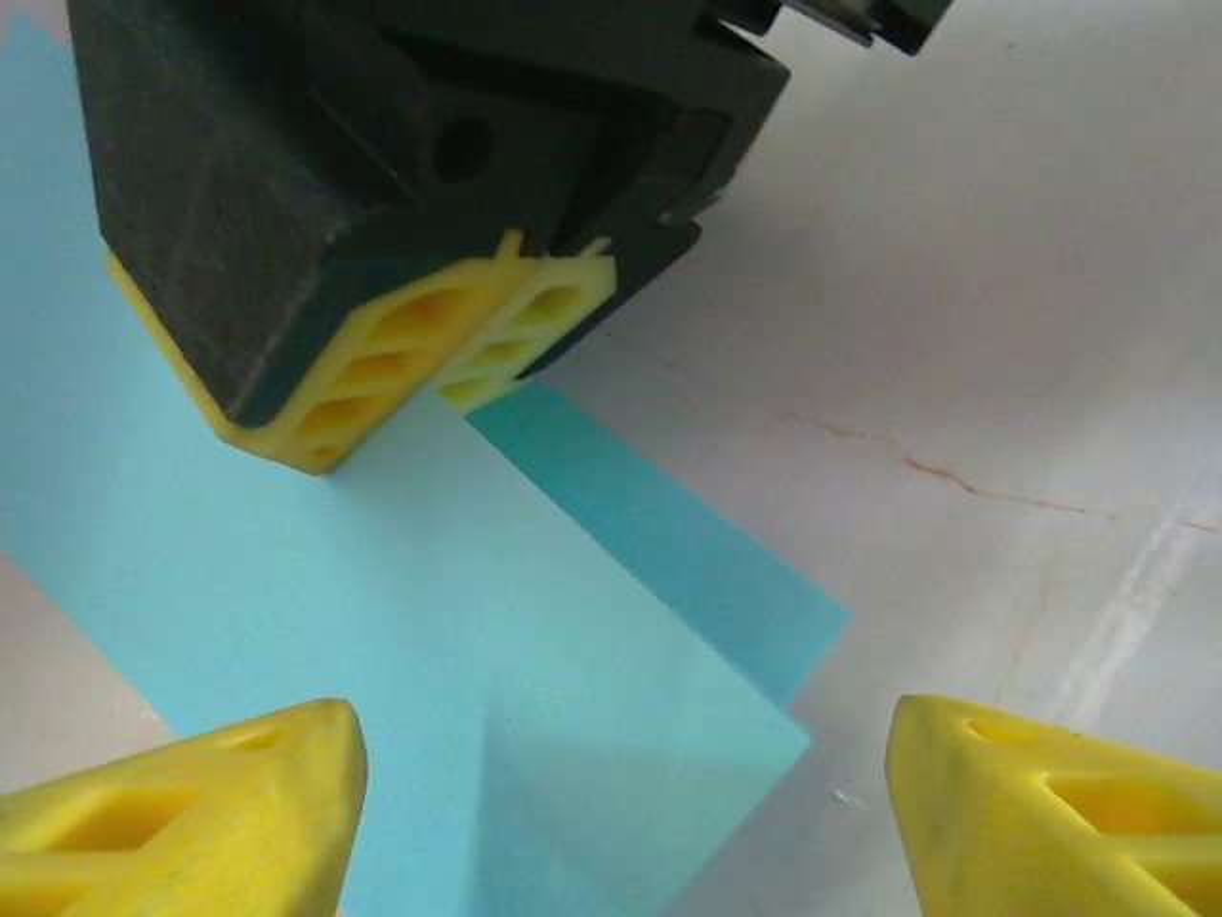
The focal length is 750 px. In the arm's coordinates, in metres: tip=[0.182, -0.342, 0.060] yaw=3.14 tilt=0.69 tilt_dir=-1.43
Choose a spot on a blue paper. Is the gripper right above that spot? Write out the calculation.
Blue paper: at (566, 749)
Where the gripper would land: (640, 718)
Error right in the picture ≈ -0.012 m
Error up in the picture ≈ -0.005 m
Picture right, in the arm's axes = (cos(yaw), sin(yaw)) = (cos(3.14), sin(3.14)) = (-1.000, 0.002)
Picture up, in the arm's axes = (-sin(yaw), cos(yaw)) = (-0.002, -1.000)
Move = error right × picture right + error up × picture up = -0.012 × (-1.000, 0.002) + (-0.005) × (-0.002, -1.000) = (0.012, 0.005) m
Target = tip + move = (0.182, -0.342) + (0.012, 0.005) = (0.194, -0.337) m
Length of the move = √(0.012² + 0.005²) = 0.013 m
Lined up (within 0.02 m)? 0.013 < 0.02, so yes
